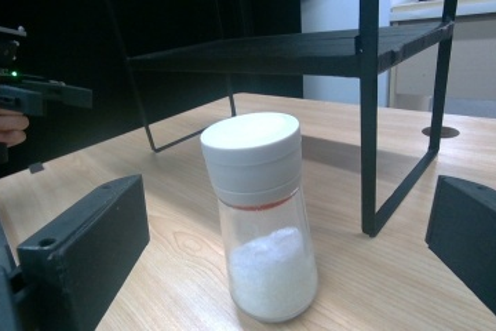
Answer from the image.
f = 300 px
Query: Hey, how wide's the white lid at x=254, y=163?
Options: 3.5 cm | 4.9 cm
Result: 4.9 cm
